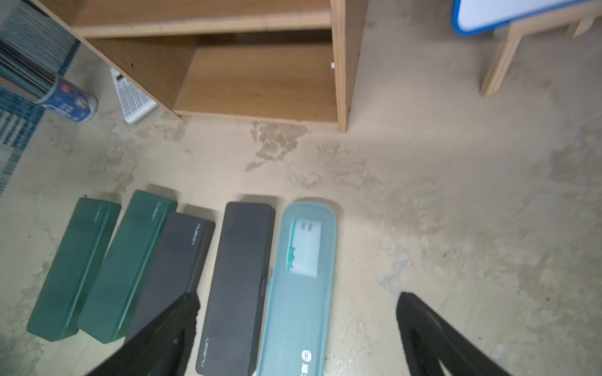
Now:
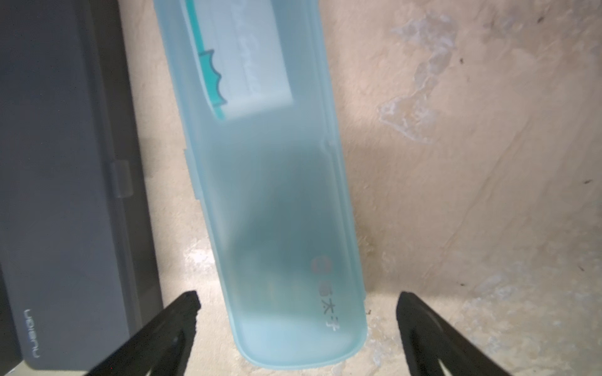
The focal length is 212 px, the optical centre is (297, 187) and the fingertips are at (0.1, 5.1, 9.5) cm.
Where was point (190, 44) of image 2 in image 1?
[287, 243]
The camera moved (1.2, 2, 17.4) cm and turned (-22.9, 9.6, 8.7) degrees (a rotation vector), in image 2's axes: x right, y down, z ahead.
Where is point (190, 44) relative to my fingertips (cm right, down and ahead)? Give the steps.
In image 1: (287, 243)
Lens distortion: small, but non-square pixels can throw off triangulation
Depth ≈ 9.7 cm
Right of the camera ≈ -4.9 cm
Down from the camera ≈ -6.1 cm
Offset = (right, down, depth) − fingertips = (-4.9, -6.1, 9.7) − (0.1, 5.1, 9.5) = (-5.0, -11.2, 0.2) cm
Between the fingers? no
